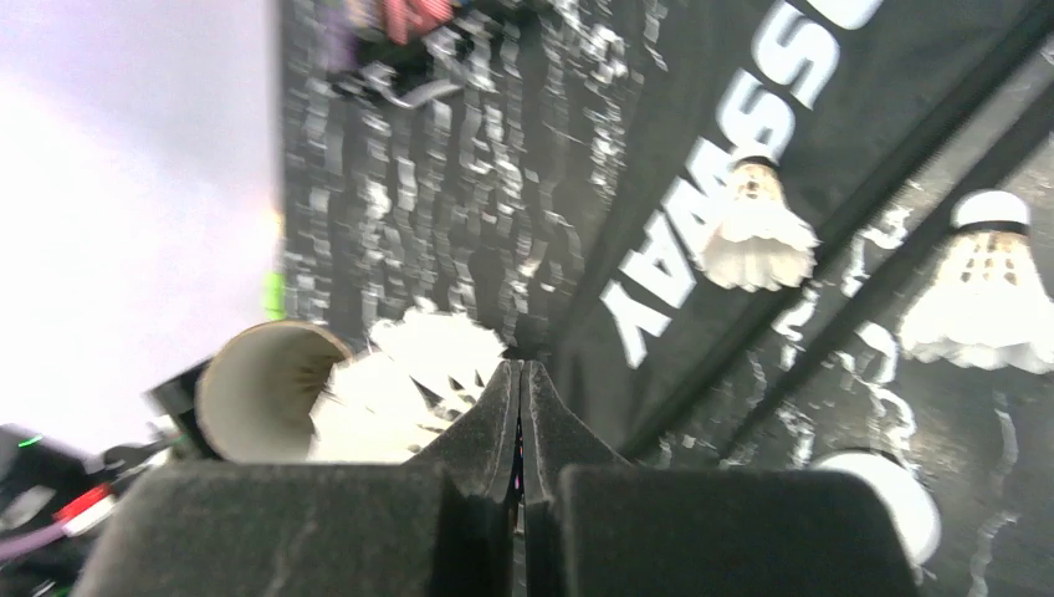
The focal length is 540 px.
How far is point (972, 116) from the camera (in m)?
0.269
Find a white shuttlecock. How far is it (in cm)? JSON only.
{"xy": [978, 317], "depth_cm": 22.9}
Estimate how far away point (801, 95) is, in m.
0.314
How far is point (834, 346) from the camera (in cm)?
31.4
